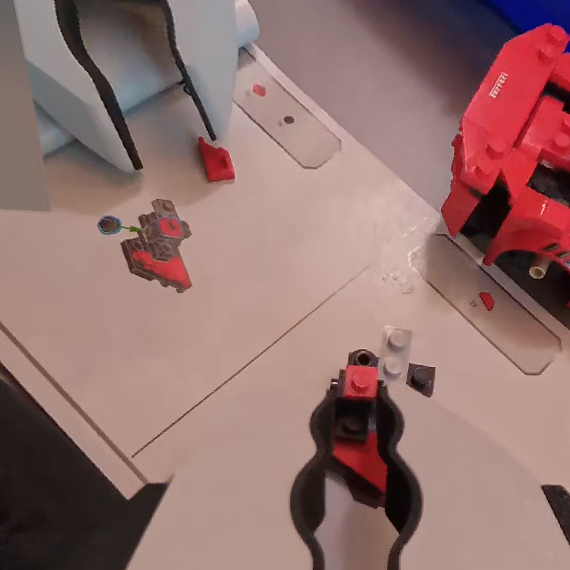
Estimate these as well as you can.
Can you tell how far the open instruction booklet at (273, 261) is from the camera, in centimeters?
18.0 centimeters
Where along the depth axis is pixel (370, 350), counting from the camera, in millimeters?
165 millimeters
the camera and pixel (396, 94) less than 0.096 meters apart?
no
